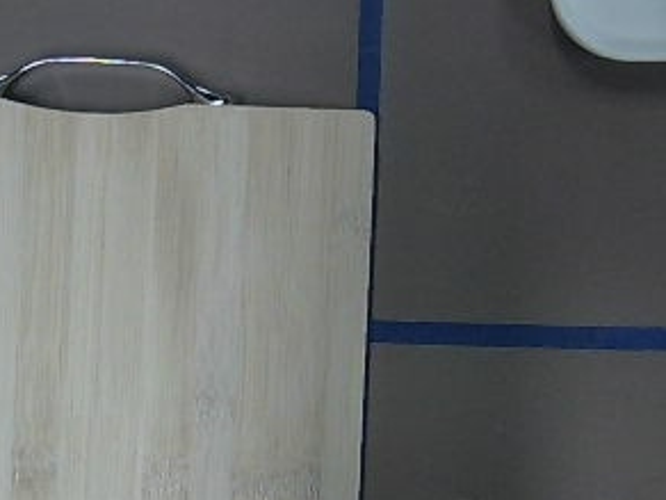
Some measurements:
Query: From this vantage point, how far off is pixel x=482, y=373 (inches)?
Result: about 18.6 inches
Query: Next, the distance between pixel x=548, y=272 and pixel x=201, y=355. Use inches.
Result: about 6.1 inches
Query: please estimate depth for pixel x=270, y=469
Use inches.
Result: about 18.0 inches
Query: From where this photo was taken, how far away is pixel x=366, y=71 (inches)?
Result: about 18.4 inches
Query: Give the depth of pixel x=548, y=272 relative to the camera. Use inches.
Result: about 18.7 inches
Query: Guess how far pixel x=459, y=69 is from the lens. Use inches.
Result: about 18.6 inches
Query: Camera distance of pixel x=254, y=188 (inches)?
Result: about 18.0 inches
